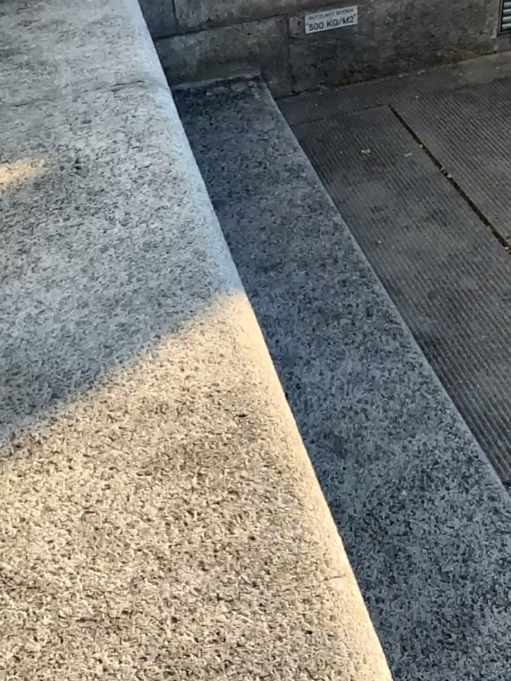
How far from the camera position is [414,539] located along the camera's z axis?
5.13ft

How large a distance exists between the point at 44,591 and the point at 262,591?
0.21m

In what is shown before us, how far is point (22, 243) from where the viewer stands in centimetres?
136

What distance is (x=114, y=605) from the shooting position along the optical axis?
0.84 metres

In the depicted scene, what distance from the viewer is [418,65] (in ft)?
11.0

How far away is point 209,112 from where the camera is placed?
3020mm

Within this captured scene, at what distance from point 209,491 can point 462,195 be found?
1.91 metres

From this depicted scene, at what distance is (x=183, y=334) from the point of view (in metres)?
1.15

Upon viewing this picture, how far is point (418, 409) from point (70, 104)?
2.94ft

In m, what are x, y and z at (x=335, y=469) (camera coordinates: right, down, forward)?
(0.15, 0.24, 1.70)

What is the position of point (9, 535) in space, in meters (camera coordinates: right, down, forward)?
(-0.25, 0.20, 0.91)

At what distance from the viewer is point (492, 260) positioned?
239cm

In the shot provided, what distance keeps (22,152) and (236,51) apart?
5.70 feet

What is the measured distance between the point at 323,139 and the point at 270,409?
2115 millimetres

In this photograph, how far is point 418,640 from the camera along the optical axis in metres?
1.42

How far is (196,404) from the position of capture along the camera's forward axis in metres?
1.05

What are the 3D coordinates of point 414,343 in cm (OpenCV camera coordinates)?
(36, 1, 214)
